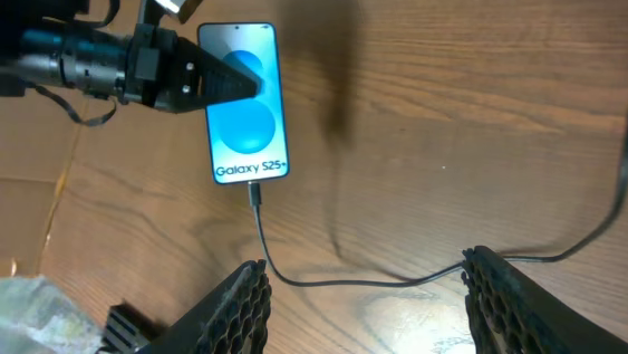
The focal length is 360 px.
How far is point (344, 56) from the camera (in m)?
0.475
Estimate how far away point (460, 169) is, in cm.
37.1
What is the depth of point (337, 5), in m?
0.498
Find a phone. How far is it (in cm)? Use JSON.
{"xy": [243, 121], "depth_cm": 35.5}
